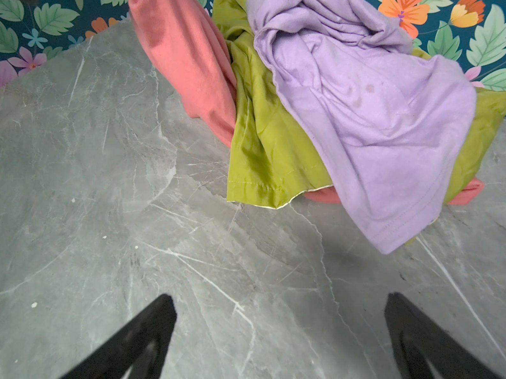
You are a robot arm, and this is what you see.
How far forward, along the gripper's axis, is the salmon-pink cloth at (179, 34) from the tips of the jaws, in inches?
5.8 inches

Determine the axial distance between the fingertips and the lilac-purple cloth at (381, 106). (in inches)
6.6 inches

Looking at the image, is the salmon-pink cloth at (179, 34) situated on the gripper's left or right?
left

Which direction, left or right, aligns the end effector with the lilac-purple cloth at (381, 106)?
right

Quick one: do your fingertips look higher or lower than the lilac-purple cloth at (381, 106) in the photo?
lower

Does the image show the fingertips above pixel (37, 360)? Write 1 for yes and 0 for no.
1

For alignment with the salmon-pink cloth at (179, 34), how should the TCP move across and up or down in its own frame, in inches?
3.1 inches to the left, 4.3 inches up

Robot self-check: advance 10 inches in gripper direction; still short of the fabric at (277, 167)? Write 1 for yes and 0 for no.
0

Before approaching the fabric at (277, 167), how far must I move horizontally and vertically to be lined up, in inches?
0.0 inches to the right, 0.2 inches up

